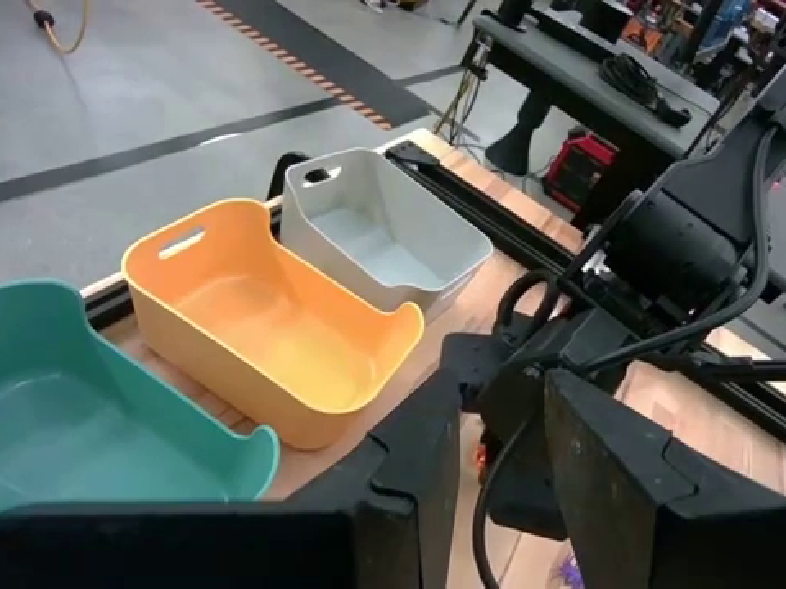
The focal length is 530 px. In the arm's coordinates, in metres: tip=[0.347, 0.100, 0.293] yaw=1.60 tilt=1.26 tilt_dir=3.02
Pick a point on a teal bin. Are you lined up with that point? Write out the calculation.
Teal bin: at (61, 426)
Going straight down, the gripper lands: below the picture
Error right in the picture ≈ -0.166 m
Error up in the picture ≈ 0.139 m
Picture right, in the arm's axes = (cos(yaw), sin(yaw)) = (cos(1.60), sin(1.60)) = (-0.029, 1.000)
Picture up, in the arm's axes = (-sin(yaw), cos(yaw)) = (-1.000, -0.029)
Move = error right × picture right + error up × picture up = -0.166 × (-0.029, 1.000) + 0.139 × (-1.000, -0.029) = (-0.134, -0.170) m
Goal = tip + move = (0.347, 0.100) + (-0.134, -0.170) = (0.213, -0.070) m
Distance to move = √((-0.134)² + (-0.170)²) = 0.216 m
Lined up (within 0.02 m)? 0.216 ≥ 0.02, so no
